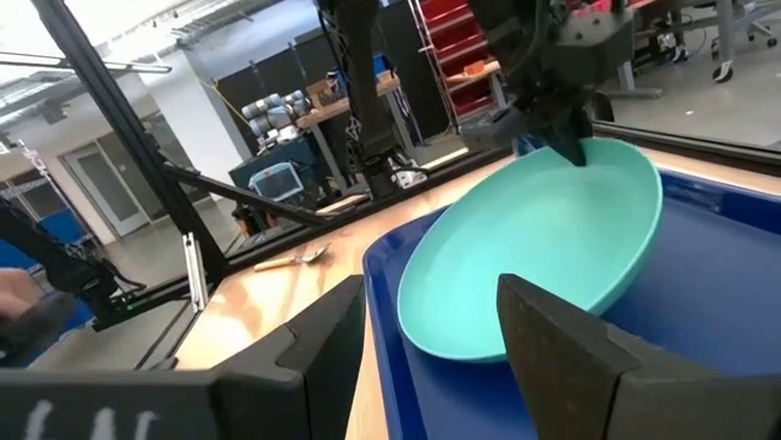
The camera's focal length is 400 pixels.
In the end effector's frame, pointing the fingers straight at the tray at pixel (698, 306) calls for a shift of 8.1 inches right and 3.8 inches down.
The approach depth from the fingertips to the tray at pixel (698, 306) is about 5.5 inches.
